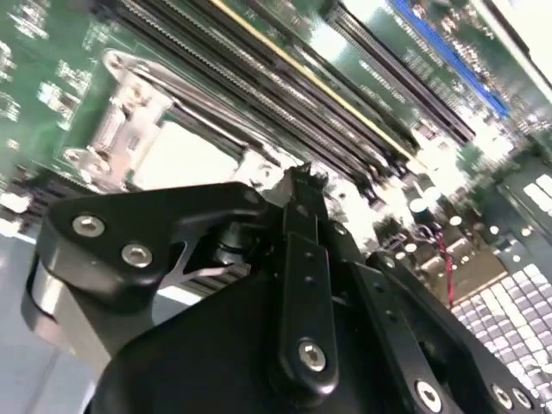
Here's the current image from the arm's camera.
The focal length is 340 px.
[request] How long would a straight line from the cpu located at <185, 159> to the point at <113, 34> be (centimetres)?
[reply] 5.9 centimeters.
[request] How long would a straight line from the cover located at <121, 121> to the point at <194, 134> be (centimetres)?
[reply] 3.3 centimeters.
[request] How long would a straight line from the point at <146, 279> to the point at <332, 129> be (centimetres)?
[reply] 11.8 centimeters.
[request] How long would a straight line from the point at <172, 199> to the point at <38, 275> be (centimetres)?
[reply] 3.6 centimeters.
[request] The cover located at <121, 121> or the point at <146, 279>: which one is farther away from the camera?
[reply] The cover located at <121, 121>.
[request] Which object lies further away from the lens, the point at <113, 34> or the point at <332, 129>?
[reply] The point at <332, 129>.
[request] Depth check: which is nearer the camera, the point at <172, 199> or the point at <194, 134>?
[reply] The point at <172, 199>.
